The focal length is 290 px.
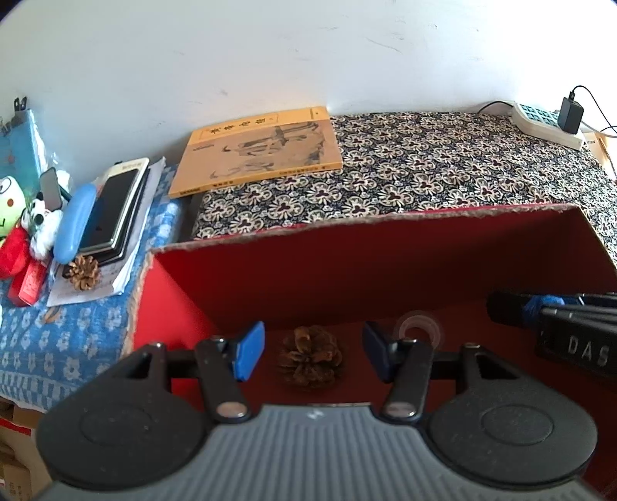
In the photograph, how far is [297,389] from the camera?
0.663 feet

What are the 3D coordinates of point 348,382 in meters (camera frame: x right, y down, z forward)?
(0.023, 0.097, 0.203)

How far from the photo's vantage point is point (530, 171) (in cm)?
33.7

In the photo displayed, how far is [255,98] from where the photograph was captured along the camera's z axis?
1.400 feet

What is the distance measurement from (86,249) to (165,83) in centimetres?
30.0

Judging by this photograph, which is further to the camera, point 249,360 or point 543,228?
point 543,228

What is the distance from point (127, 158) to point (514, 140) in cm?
74.2

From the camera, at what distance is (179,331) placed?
0.162 metres

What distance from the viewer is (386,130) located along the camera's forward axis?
418 millimetres

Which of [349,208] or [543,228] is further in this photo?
[349,208]

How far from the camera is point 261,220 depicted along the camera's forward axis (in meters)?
0.322

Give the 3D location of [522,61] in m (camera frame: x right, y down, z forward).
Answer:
(0.397, -0.377, 0.349)

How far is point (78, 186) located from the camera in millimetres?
478

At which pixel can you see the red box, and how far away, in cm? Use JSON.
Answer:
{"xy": [385, 239], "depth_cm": 15.2}

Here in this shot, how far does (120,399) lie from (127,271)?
315mm

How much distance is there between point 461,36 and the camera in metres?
0.335

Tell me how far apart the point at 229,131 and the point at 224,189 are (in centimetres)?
13.9

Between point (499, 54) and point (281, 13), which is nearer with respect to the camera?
point (281, 13)
